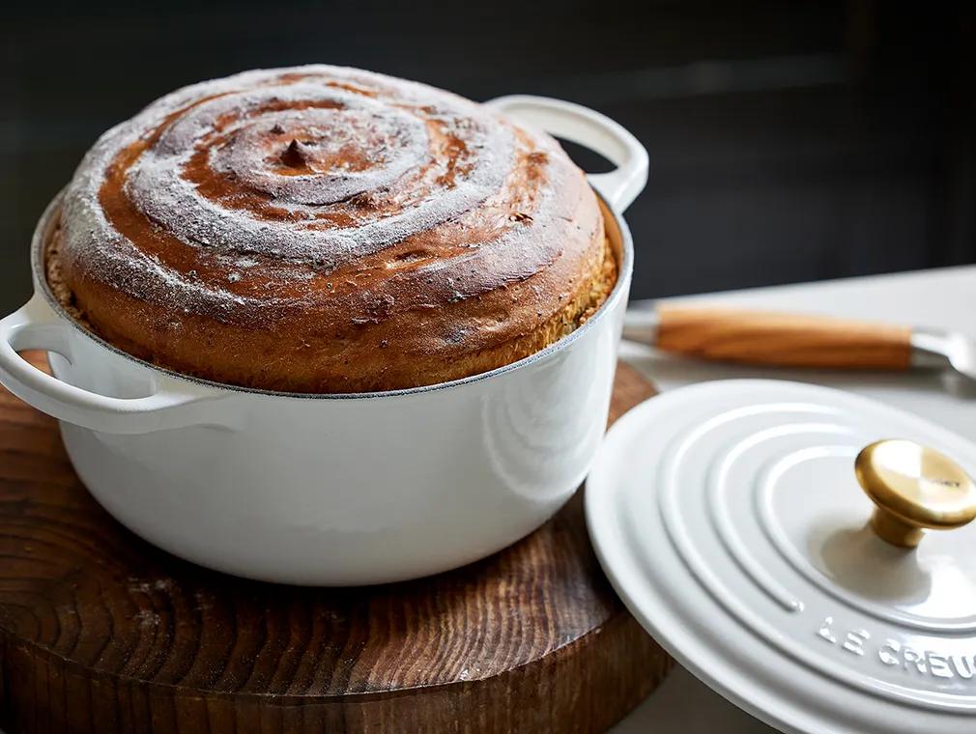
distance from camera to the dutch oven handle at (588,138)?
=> roughly 79.7 centimetres
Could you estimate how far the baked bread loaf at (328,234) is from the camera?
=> roughly 65.4 centimetres
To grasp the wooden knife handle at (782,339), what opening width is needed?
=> roughly 2.5 centimetres
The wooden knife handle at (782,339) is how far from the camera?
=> roughly 86.2 centimetres
